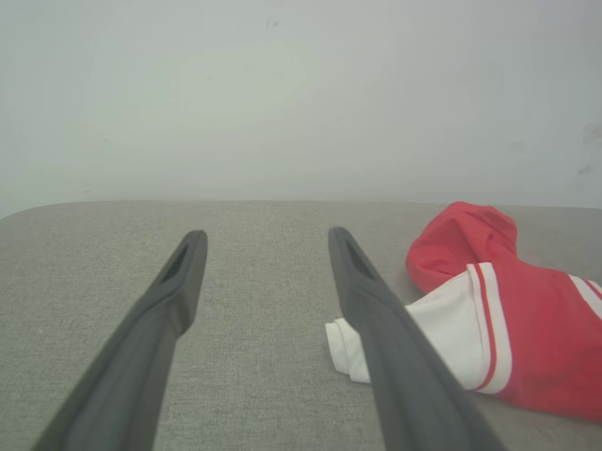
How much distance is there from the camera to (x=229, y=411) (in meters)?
0.195

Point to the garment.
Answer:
(541, 339)

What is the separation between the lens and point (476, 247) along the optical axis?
25.3 centimetres

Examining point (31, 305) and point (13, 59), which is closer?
point (31, 305)

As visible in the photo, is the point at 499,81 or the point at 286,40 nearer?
the point at 286,40

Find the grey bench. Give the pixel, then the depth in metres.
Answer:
(40, 282), 0.275 metres

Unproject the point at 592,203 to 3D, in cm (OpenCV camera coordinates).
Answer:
(74.5, -5.5, 78.9)

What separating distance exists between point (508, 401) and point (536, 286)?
8.4 centimetres

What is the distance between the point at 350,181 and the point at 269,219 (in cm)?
30.3

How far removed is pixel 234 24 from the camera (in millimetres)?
490

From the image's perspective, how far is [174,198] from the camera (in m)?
0.628

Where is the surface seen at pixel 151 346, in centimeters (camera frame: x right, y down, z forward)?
(-3.2, 2.6, 6.4)

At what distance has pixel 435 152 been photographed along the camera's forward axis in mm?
657

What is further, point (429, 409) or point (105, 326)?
point (105, 326)

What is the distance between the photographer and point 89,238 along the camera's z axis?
34.2 centimetres

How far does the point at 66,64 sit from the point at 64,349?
507 millimetres

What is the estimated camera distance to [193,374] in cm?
21.2

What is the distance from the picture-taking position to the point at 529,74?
1.978 feet

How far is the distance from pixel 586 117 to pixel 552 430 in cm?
74.8
